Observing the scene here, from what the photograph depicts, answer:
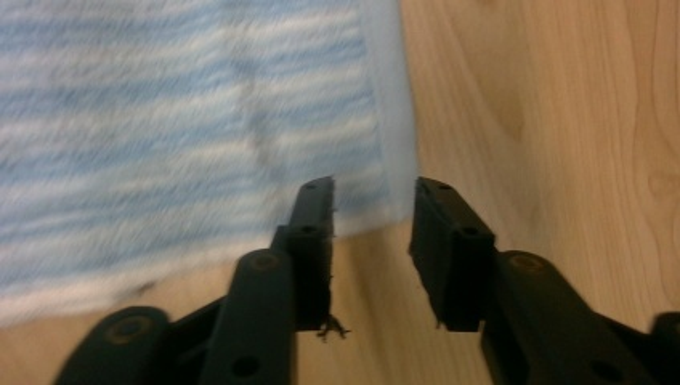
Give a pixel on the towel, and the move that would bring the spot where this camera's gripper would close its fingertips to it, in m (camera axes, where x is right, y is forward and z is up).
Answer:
[175,113], offset (-0.066, 0.010, 0.034)

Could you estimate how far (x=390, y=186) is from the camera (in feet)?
0.442

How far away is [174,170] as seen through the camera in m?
0.125

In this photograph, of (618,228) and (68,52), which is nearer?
(68,52)

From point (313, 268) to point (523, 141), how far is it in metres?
0.106

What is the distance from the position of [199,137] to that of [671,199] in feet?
0.642

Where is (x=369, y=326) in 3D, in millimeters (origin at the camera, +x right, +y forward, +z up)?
(13, 144, -56)

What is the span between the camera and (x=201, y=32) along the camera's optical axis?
118mm

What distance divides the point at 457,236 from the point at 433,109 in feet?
0.235

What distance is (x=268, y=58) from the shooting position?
0.400 ft

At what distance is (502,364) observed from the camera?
65mm

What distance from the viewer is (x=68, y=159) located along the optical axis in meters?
0.121

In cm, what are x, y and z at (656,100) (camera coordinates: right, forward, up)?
(12.8, 14.0, 3.7)

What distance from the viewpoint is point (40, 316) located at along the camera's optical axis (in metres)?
0.129

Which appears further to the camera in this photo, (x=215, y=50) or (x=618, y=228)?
(x=618, y=228)

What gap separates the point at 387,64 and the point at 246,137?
0.188 feet

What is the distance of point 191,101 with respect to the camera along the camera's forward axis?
0.122 meters
